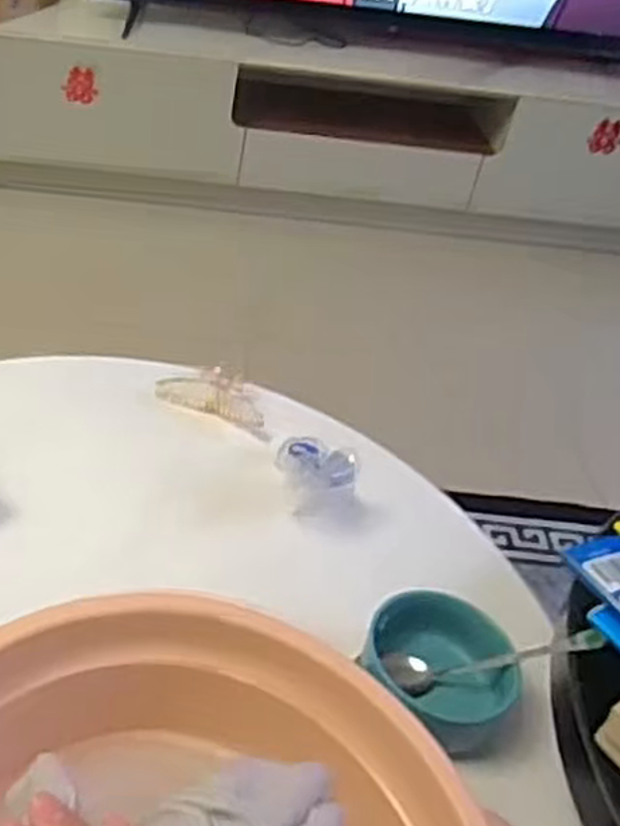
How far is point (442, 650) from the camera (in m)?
0.68
